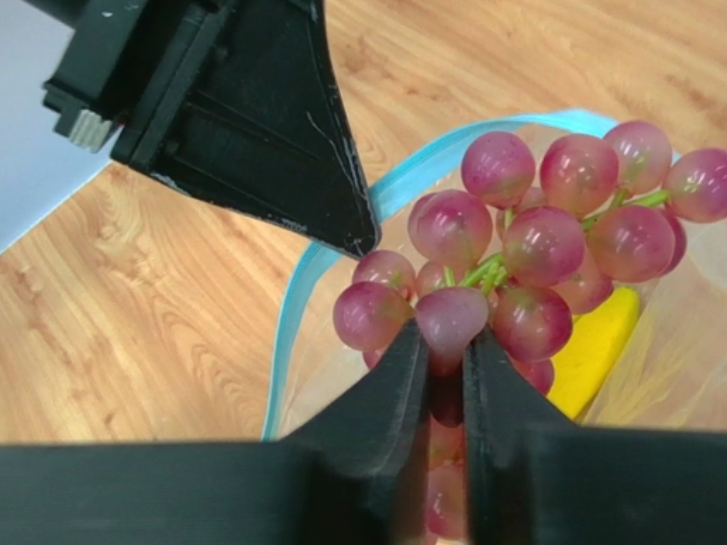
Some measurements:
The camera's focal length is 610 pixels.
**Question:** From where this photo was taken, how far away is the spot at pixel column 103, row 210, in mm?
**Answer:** Looks like 571 millimeters.

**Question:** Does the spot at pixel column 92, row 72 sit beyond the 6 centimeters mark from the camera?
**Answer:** Yes.

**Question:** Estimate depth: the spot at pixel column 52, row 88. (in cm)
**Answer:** Estimated at 14.8 centimeters.

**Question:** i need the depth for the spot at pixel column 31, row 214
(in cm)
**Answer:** The depth is 63.2 centimeters.

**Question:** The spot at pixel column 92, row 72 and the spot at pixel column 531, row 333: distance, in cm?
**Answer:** They're about 11.8 centimeters apart.

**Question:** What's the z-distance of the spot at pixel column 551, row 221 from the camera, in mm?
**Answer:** Somewhere near 133 millimeters.

